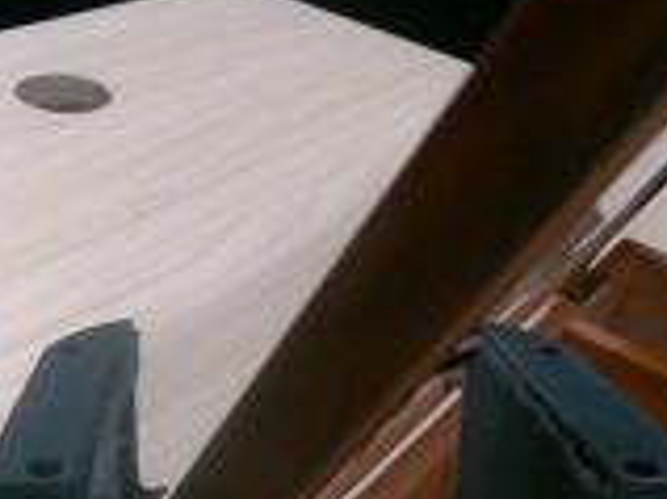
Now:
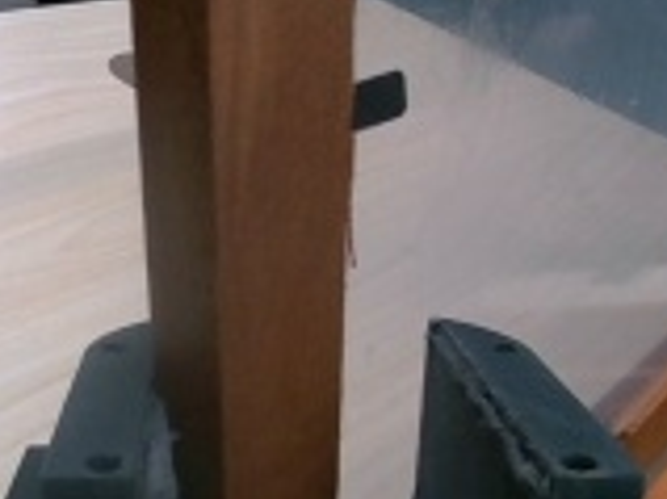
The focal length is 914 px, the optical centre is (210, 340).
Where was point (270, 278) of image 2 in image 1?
moved
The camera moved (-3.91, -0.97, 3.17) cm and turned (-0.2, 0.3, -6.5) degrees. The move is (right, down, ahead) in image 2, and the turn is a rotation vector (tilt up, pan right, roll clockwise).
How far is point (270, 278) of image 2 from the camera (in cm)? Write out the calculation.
Match in image 1: it moved, so can't triangulate
Depth by eye ≈ 7.1 cm
